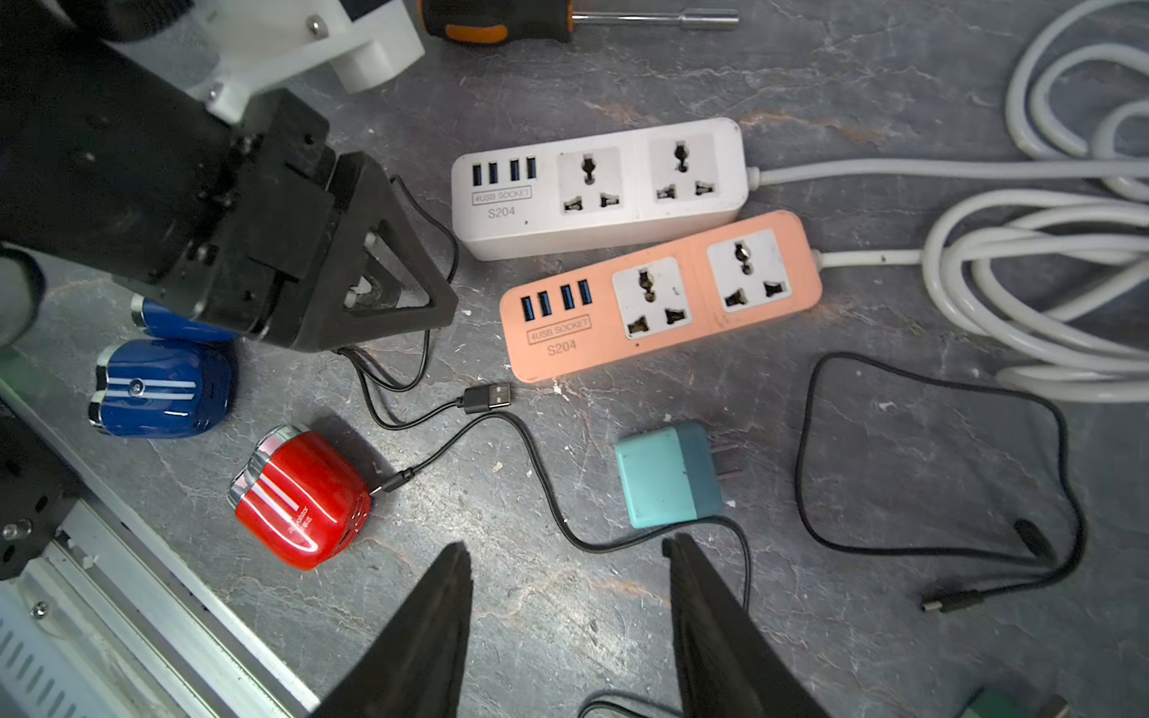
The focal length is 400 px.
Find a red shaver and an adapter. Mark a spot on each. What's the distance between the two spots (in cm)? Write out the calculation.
Red shaver: pixel (301, 499), depth: about 21.2 cm
Adapter: pixel (648, 185), depth: about 21.3 cm
Difference across the image: about 24.0 cm
Depth difference = 21.3 - 21.2 = 0.1 cm
Straight-line distance = sqrt(difference across the image^2 + depth difference^2) = sqrt(24.0^2 + 0.1^2) = 24.0 cm
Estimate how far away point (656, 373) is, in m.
0.231
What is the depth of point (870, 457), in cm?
21.1
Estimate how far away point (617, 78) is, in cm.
25.6
